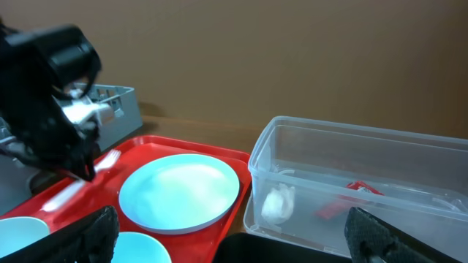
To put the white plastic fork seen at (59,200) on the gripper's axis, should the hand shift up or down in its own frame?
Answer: down
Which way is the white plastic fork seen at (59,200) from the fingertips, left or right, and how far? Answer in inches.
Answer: 10.6 inches left
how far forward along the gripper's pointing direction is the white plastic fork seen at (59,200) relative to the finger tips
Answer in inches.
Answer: 8.4 inches
